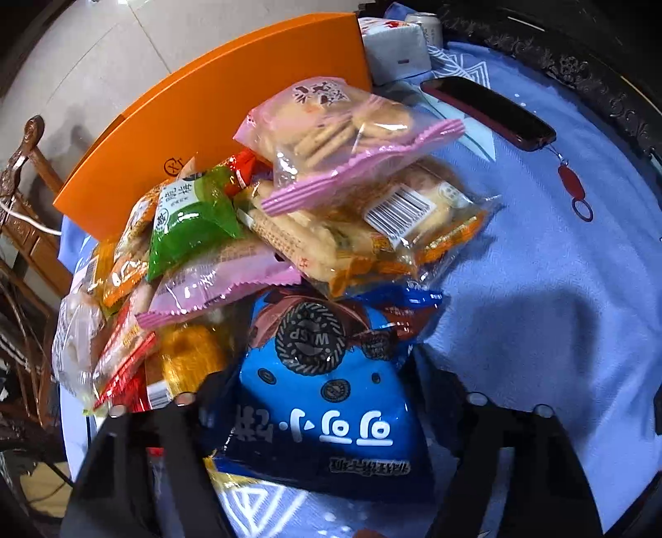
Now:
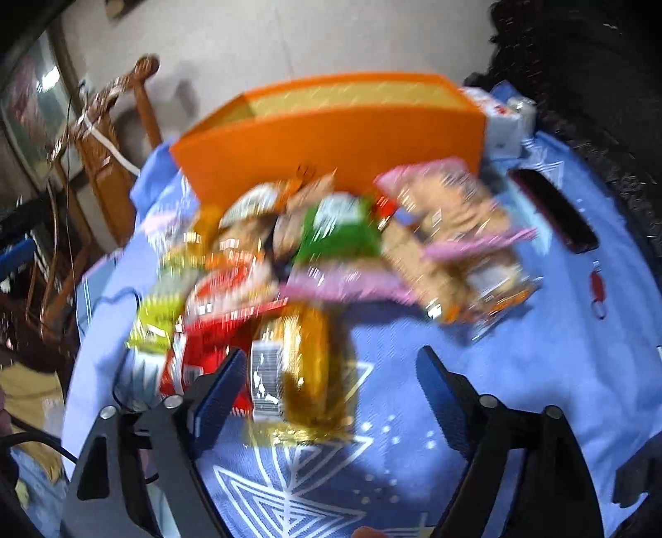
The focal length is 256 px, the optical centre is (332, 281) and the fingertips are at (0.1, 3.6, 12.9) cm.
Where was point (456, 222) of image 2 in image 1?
[317, 143]
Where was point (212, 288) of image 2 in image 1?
[105, 340]
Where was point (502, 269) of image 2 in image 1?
[424, 195]
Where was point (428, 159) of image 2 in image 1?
[284, 88]
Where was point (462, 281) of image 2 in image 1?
[364, 227]
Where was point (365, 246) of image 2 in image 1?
[219, 228]
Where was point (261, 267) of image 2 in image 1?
[138, 297]
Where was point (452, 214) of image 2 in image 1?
[311, 136]
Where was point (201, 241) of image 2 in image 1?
[100, 286]
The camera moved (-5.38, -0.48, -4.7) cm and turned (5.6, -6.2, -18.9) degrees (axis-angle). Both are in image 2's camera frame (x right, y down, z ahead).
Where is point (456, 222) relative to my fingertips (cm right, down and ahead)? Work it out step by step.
Same point in image 1: (317, 143)
Lens distortion: too large to triangulate
Depth by eye ≈ 13.5 cm
Right of the camera ≈ 7.3 cm
Down from the camera ≈ -3.5 cm
From the fingertips = (right, down, depth) − fingertips = (7.3, -3.5, 13.5) − (0.1, 3.6, 12.9) = (7.2, -7.1, 0.6) cm
Between the fingers? no
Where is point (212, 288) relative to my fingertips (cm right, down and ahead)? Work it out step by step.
Same point in image 1: (105, 340)
Lens distortion: too large to triangulate
Depth by eye ≈ 17.1 cm
Right of the camera ≈ -8.7 cm
Down from the camera ≈ 0.5 cm
From the fingertips = (right, down, depth) − fingertips = (-8.7, 0.5, 17.1) − (0.1, 3.6, 12.9) = (-8.8, -3.1, 4.2) cm
Between the fingers? no
